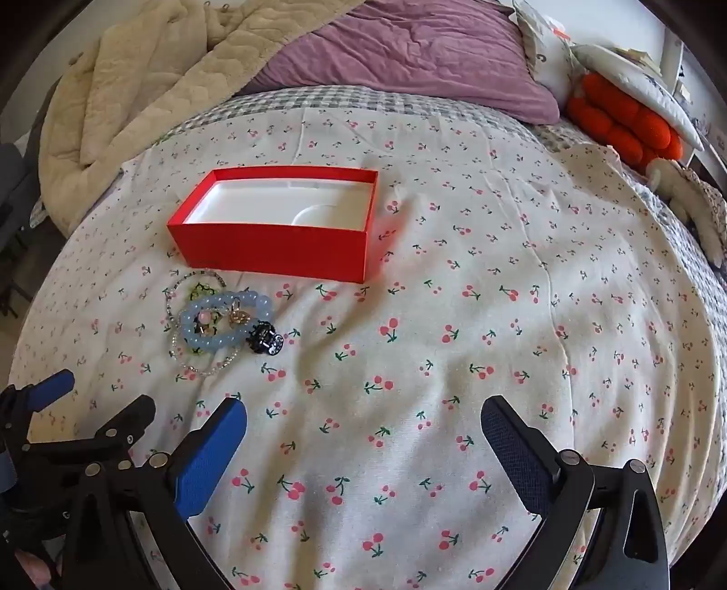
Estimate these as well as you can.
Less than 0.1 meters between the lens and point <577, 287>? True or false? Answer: False.
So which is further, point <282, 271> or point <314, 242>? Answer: Point <282, 271>, I'd say.
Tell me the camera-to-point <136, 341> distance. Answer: About 0.191 meters.
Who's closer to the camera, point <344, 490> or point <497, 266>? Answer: Going with point <344, 490>.
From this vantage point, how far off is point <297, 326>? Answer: The camera is 0.208 meters from point <297, 326>.
